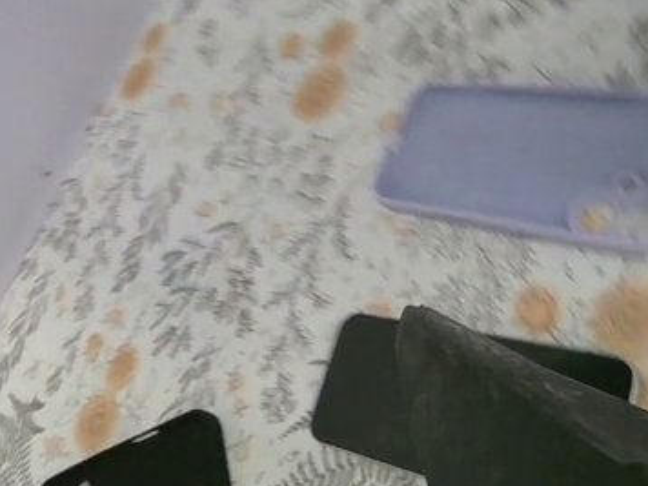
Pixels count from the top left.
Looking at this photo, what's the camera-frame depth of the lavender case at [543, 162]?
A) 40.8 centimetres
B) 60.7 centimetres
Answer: A) 40.8 centimetres
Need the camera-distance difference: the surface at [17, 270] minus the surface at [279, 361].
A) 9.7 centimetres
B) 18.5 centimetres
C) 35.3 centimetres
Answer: B) 18.5 centimetres
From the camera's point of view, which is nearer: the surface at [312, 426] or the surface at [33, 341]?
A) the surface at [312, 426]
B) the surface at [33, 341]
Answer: A) the surface at [312, 426]
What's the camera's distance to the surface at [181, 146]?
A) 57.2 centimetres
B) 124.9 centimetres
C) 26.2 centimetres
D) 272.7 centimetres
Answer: A) 57.2 centimetres
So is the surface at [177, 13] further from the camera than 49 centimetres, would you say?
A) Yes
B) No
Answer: A) Yes
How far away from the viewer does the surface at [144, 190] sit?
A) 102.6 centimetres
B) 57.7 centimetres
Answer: B) 57.7 centimetres
